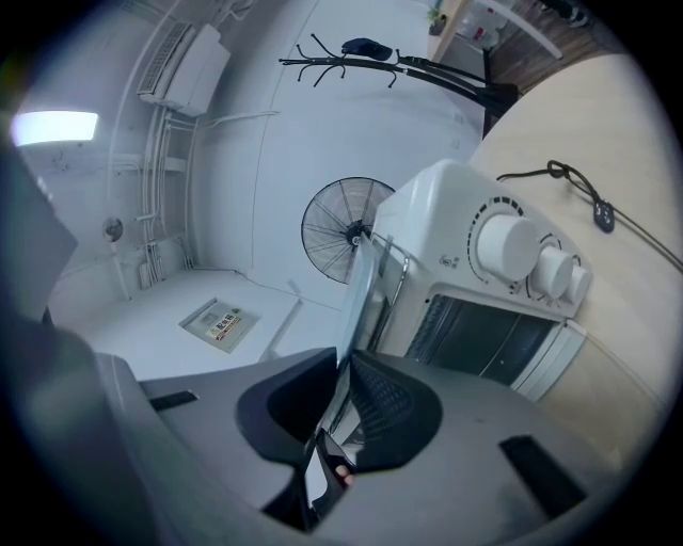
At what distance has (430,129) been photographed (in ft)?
3.351

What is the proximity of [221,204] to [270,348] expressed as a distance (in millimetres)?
1575

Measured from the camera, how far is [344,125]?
43.49 inches

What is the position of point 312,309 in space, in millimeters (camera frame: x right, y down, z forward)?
(-309, 430, 1590)

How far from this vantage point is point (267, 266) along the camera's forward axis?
65.66 inches

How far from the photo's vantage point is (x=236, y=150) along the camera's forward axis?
1244 millimetres

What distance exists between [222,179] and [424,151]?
78.49 inches

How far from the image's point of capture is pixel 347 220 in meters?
1.040

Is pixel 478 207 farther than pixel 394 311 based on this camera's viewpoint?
No

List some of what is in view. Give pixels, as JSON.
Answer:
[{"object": "knobs", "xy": [506, 246]}, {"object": "black cable", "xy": [575, 181]}]

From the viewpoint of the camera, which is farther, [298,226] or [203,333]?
[298,226]

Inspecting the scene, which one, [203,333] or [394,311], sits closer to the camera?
[394,311]

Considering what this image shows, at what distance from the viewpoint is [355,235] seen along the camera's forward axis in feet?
3.538

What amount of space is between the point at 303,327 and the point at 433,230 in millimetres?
1443

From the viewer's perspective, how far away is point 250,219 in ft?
4.946

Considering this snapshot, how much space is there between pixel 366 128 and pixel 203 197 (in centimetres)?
187.6

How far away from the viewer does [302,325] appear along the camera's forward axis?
4.491 ft

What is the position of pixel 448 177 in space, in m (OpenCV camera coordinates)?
(0.056, -0.048, 0.070)
